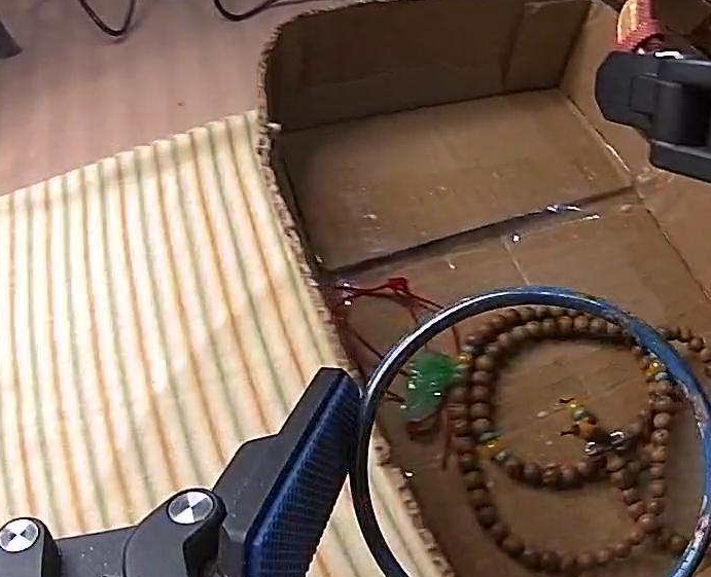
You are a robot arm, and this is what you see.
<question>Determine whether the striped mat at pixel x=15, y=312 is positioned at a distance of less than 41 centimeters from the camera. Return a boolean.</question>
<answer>true</answer>
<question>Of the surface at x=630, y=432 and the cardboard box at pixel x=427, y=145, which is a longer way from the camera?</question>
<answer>Looks like the cardboard box at pixel x=427, y=145.</answer>
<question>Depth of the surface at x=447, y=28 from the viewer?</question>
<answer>27 centimeters, roughly.</answer>
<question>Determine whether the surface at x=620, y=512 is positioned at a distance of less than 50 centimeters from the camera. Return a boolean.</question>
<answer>true</answer>
